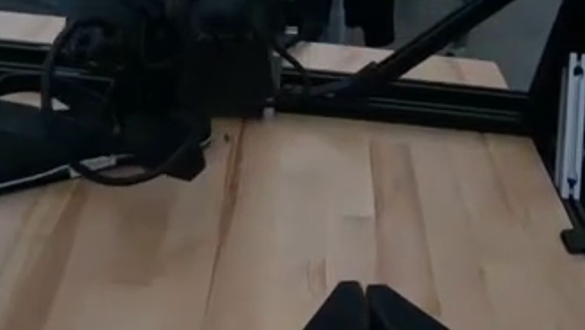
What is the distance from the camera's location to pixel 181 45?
41.5cm

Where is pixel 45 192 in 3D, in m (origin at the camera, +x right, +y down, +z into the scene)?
(-0.223, 0.026, 0.525)

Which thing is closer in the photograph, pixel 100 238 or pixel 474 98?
pixel 100 238

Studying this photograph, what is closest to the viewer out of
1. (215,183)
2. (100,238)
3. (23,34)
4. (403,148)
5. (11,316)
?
(11,316)

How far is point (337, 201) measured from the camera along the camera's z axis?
550 mm

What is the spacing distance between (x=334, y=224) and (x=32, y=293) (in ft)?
0.836

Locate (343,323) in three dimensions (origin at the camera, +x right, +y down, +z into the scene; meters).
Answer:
(0.008, 0.024, 0.084)

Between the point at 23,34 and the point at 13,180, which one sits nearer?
the point at 13,180

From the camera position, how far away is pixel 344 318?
0.086m

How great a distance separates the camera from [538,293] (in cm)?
47.3

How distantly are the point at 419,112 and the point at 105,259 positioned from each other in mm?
387

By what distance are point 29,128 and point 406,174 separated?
0.362m

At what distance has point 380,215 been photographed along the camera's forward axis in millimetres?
538

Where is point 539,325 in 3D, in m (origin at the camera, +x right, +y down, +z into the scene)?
(0.200, 0.129, 0.446)

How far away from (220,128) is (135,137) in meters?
0.211

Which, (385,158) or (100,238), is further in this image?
(385,158)

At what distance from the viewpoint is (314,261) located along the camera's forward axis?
483 millimetres

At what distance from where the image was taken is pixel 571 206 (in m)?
0.576

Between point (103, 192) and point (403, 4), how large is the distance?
2.725 m

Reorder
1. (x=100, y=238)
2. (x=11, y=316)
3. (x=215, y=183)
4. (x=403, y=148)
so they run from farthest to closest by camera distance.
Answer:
(x=403, y=148) > (x=215, y=183) > (x=100, y=238) > (x=11, y=316)

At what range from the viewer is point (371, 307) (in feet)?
0.302

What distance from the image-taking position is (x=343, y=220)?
1.734 feet

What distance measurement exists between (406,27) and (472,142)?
7.288 feet
